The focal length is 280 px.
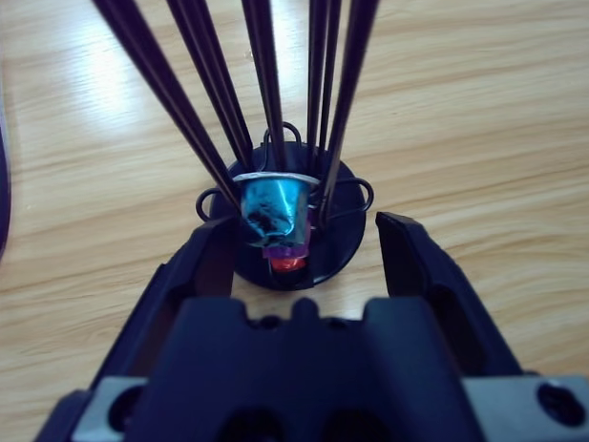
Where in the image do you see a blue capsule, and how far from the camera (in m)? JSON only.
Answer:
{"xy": [272, 209], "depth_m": 0.103}

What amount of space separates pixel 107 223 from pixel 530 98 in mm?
350

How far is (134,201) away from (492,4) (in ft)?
1.200

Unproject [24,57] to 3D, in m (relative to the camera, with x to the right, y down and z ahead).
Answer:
(-0.242, -0.147, 0.255)

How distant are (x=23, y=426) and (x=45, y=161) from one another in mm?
185

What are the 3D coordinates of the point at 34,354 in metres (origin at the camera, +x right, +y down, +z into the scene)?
(-0.171, 0.088, 0.183)

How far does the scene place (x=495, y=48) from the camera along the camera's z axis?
0.817 feet

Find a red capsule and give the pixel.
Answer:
(288,262)

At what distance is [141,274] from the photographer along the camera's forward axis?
0.646 feet

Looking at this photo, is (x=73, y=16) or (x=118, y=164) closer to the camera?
(x=118, y=164)

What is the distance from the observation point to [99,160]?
22.3cm

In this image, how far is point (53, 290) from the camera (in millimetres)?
195

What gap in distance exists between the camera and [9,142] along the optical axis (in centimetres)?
23.0

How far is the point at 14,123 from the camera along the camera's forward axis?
0.235 metres

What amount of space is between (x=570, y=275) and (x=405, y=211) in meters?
0.124

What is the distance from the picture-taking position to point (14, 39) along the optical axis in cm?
26.2

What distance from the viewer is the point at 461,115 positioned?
0.229 metres

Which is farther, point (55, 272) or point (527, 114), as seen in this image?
point (527, 114)

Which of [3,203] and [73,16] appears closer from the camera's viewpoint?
[3,203]
